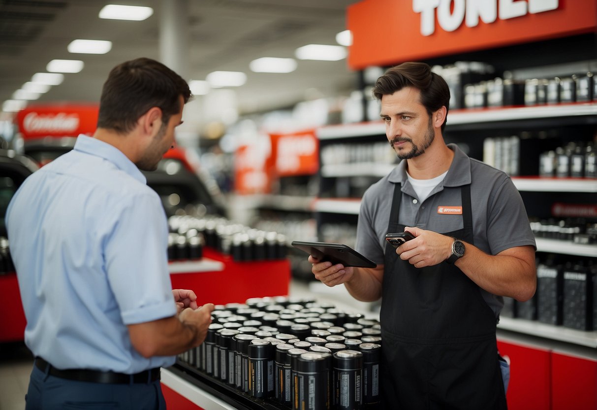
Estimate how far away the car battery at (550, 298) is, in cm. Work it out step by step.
Edges: (549, 265), (548, 324)
Real size ≈ 36.1 cm
Size in pixels = √((549 − 548)² + (324 − 265)²) = 59 px
Focal length ≈ 570 px
Distance = focal length × real size ÷ size in pixels = 570 × 36.1 ÷ 59 = 348.8 cm
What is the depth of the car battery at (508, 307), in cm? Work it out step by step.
Edges: (508, 297), (508, 317)
Real size ≈ 13.2 cm
Size in pixels = 317 − 297 = 20 px
Distance = focal length × real size ÷ size in pixels = 570 × 13.2 ÷ 20 = 376.2 cm
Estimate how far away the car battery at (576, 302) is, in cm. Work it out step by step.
Edges: (577, 265), (577, 329)
Real size ≈ 38.6 cm
Size in pixels = 329 − 265 = 64 px
Distance = focal length × real size ÷ size in pixels = 570 × 38.6 ÷ 64 = 343.8 cm
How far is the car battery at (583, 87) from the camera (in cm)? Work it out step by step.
Edges: (588, 72), (588, 101)
Real size ≈ 17.5 cm
Size in pixels = 101 − 72 = 29 px
Distance = focal length × real size ÷ size in pixels = 570 × 17.5 ÷ 29 = 344.0 cm
